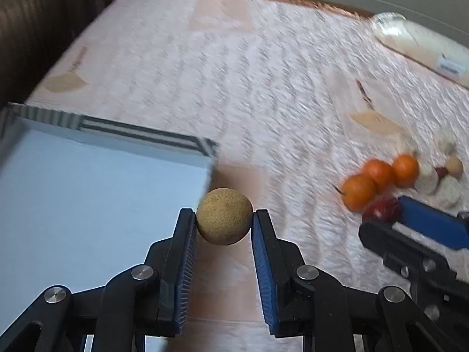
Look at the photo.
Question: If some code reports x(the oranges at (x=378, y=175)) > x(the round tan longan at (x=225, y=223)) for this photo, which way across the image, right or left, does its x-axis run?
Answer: right

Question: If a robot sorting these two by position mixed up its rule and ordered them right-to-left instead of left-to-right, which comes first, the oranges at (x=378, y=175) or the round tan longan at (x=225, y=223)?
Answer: the oranges

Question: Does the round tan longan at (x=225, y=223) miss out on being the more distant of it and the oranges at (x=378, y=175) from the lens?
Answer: yes

